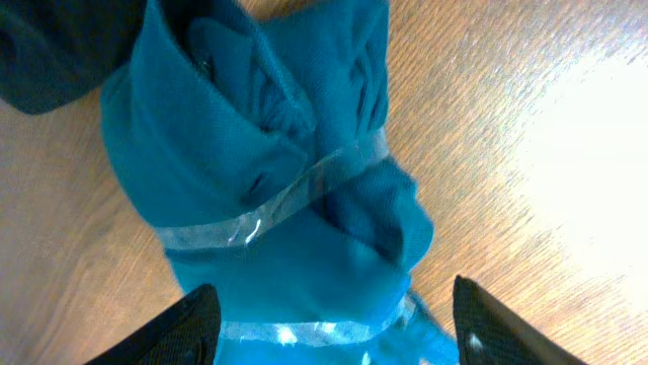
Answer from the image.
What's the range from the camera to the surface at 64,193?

Roughly 9.1 in

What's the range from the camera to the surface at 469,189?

Roughly 6.6 in

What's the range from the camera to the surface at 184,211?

Roughly 5.4 in

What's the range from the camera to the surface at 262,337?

Roughly 6.2 in

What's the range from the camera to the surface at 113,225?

Roughly 9.0 in

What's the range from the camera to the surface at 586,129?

Roughly 5.8 in

